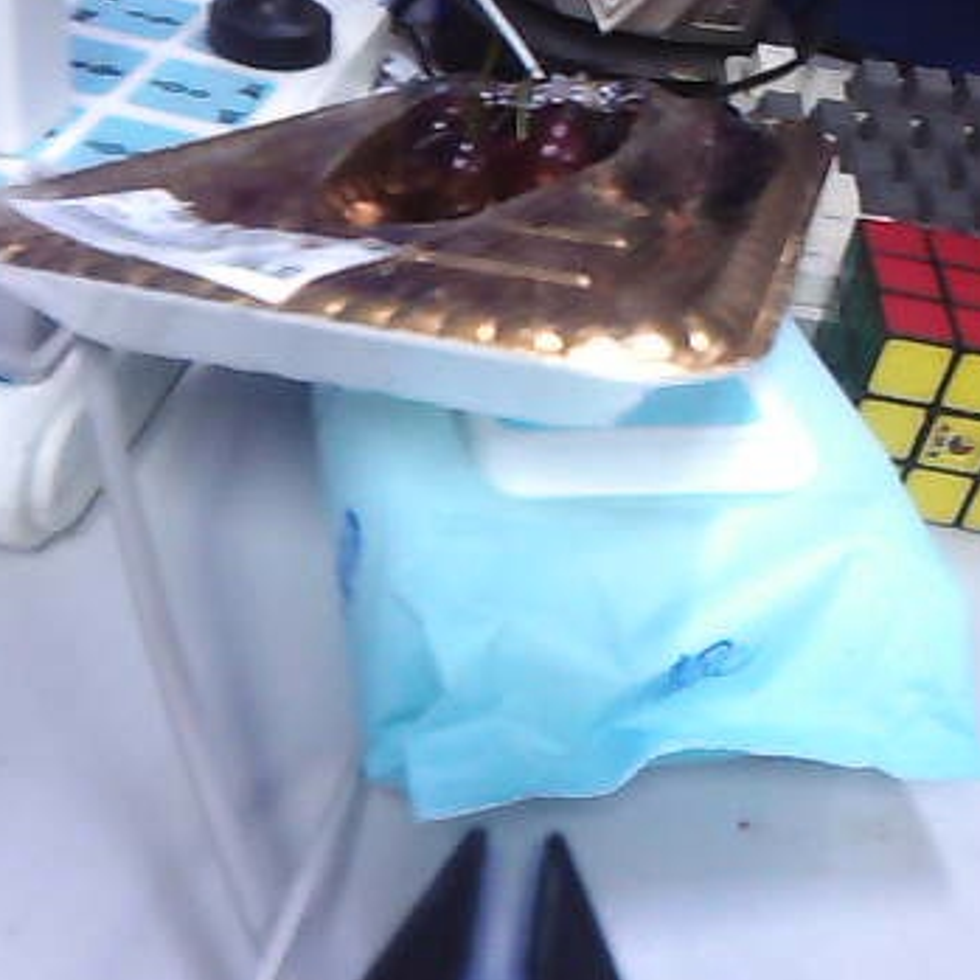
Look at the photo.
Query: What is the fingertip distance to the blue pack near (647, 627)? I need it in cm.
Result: Around 13.4 cm, I'd say.
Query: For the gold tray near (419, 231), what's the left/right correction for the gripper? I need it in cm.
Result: I'd say 3.3 cm left.
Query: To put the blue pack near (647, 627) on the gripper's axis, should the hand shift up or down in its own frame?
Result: You'd move down.
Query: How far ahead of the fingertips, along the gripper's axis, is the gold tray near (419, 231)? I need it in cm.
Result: Estimated 15.1 cm.
